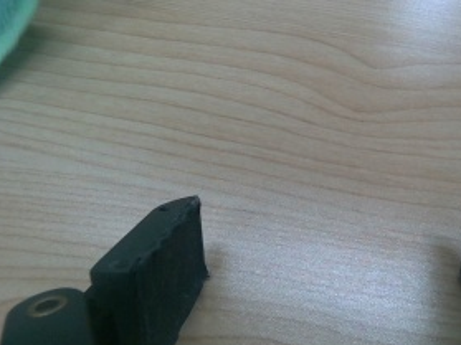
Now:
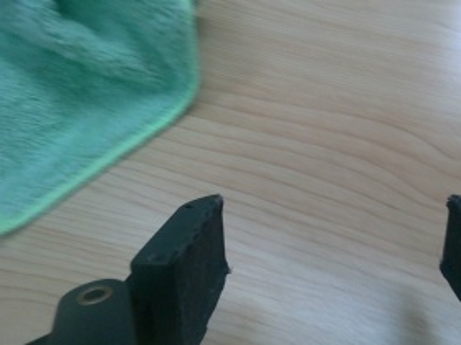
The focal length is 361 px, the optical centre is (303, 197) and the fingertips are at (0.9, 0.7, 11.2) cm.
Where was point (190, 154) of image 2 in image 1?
[78, 86]
